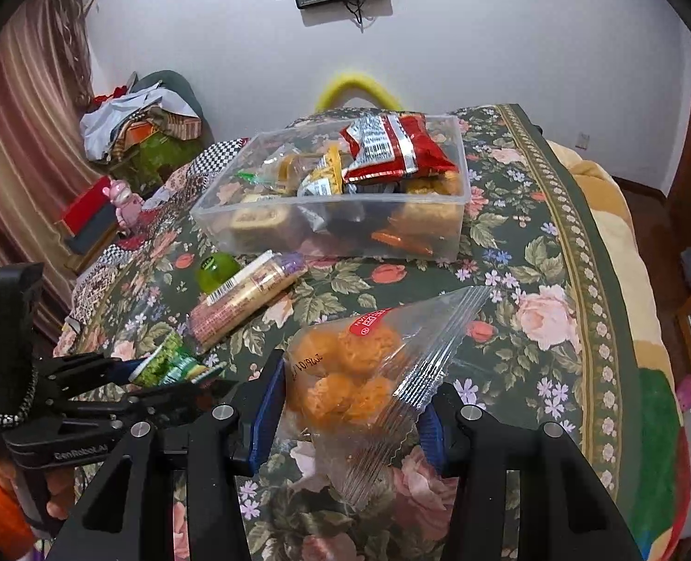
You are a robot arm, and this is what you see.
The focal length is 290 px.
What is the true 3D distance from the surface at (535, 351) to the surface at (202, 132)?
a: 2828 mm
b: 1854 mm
b
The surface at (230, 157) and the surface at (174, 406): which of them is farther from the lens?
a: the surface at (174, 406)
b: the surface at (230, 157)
b
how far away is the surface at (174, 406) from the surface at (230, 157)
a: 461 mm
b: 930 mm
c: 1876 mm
b
